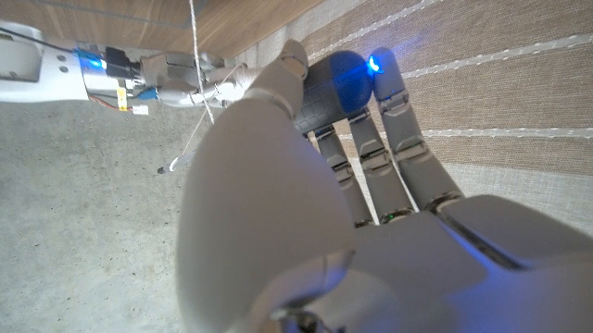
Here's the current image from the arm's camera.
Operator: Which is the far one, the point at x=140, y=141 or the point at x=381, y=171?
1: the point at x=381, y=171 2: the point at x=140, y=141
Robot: 2
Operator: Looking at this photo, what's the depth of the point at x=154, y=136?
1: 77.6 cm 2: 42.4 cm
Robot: 1
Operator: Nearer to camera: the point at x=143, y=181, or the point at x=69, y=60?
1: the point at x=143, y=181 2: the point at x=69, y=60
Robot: 2
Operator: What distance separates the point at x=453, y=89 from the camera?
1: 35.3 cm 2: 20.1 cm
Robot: 1
